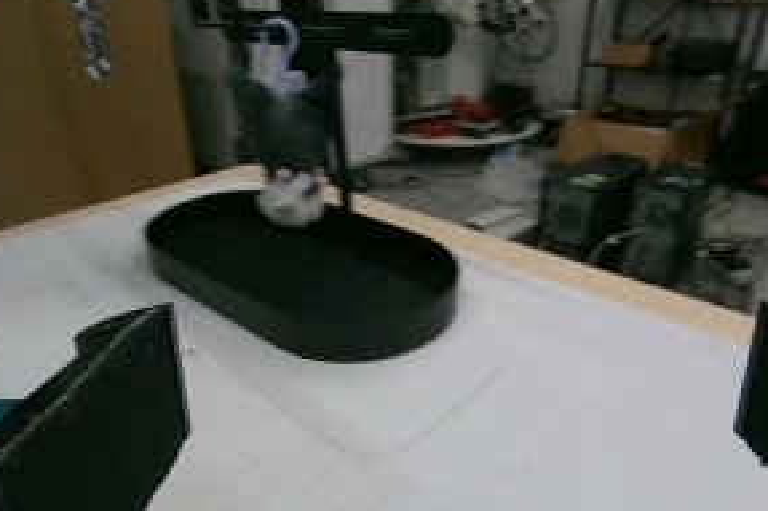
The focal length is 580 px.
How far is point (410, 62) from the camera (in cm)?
306.3
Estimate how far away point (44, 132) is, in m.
1.802
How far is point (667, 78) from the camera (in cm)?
286.8
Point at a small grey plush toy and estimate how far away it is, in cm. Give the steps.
Position in the image: (287, 127)
Opposite edges: (276, 90), (291, 225)
Size in the image = √((291 − 276)² + (225 − 90)²) = 136 px
Real size ≈ 10.5 cm
Distance from the camera = focal length × real size / size in the image = 580 × 10.5 / 136 = 44.8 cm
